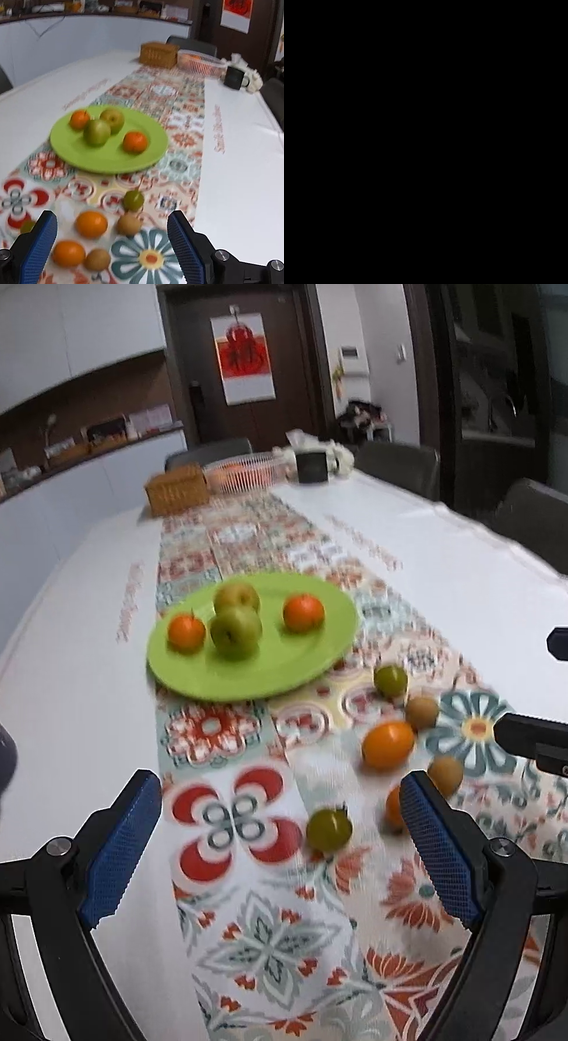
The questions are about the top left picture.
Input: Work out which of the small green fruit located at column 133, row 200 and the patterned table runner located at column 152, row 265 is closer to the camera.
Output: the patterned table runner
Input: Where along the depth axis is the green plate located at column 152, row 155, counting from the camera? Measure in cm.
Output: 34.1 cm
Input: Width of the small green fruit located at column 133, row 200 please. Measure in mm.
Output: 28 mm
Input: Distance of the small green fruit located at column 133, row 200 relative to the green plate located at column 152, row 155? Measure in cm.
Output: 10.6 cm
